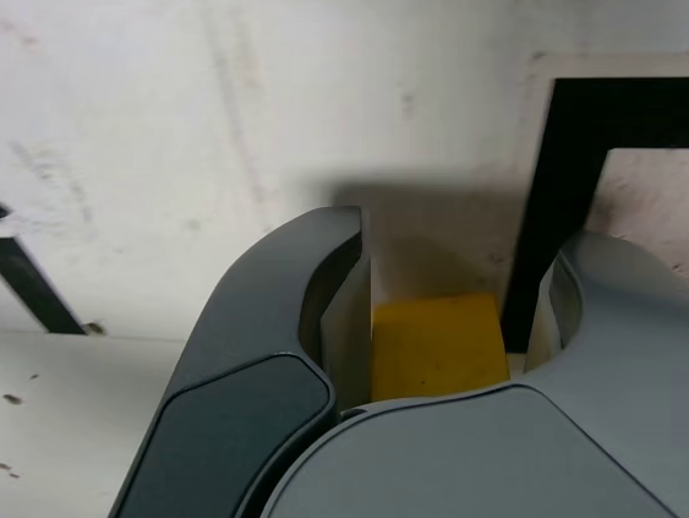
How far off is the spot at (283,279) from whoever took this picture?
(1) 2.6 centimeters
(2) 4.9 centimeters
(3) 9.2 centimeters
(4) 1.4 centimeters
(3)
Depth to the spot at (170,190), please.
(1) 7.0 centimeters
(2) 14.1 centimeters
(2)
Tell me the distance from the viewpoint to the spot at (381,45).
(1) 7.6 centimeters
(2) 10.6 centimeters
(2)
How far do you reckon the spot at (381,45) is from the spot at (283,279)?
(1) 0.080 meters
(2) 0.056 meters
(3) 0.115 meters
(2)
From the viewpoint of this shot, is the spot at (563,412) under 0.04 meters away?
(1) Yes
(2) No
(2)
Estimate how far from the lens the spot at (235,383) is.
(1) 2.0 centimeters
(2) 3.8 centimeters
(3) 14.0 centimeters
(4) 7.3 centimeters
(4)
